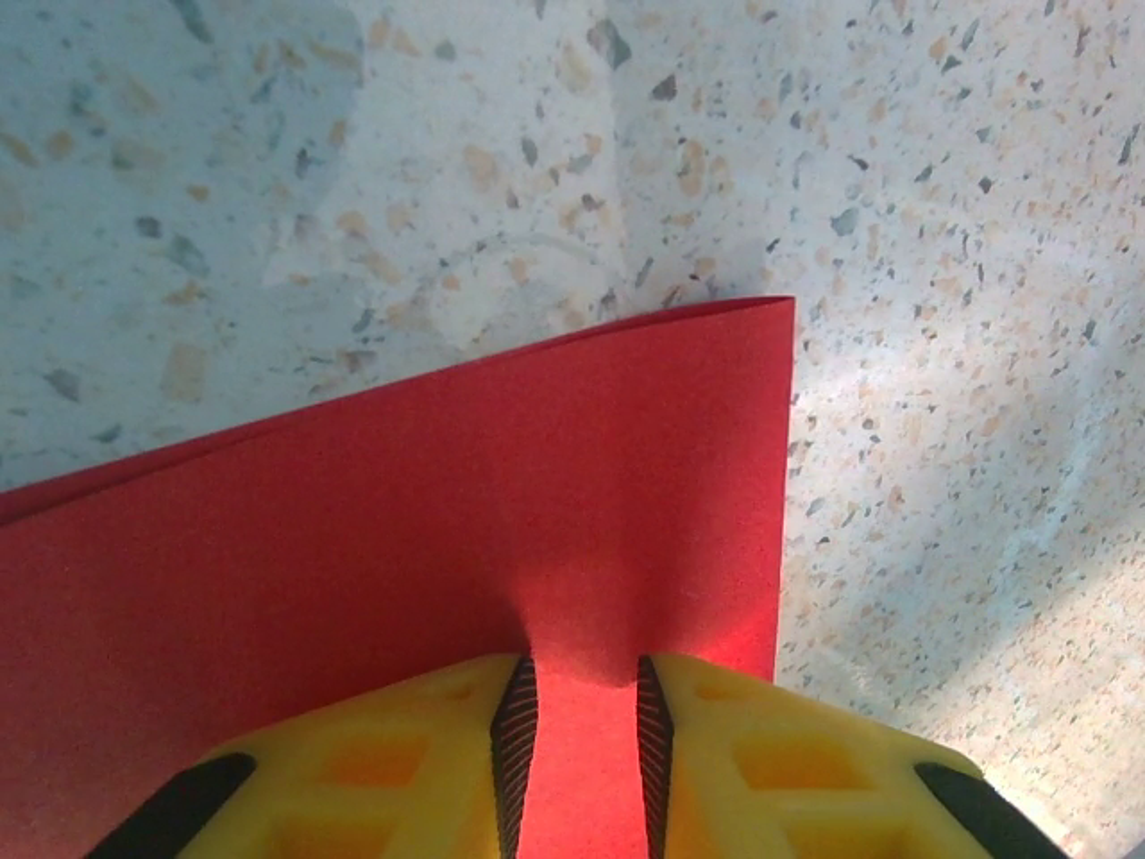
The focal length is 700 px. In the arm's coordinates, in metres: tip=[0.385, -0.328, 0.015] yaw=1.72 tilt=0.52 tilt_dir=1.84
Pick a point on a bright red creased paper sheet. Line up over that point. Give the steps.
Bright red creased paper sheet: at (566, 500)
Going straight down, the gripper lands at: (577, 678)
Error right in the image: about -0.002 m
Error up in the image: about 0.029 m
Image right, in the arm's axes = (cos(yaw), sin(yaw)) = (cos(1.72), sin(1.72)) = (-0.149, 0.989)
Image up, in the arm's axes = (-sin(yaw), cos(yaw)) = (-0.989, -0.149)
Move = error right * image right + error up * image up = -0.002 * (-0.149, 0.989) + 0.029 * (-0.989, -0.149) = (-0.028, -0.006) m
Target = tip + move = (0.385, -0.328) + (-0.028, -0.006) = (0.357, -0.334) m
Distance to move = sqrt((-0.028)^2 + (-0.006)^2) = 0.029 m
Lined up already (within 0.02 m)? 0.029 >= 0.02, so no
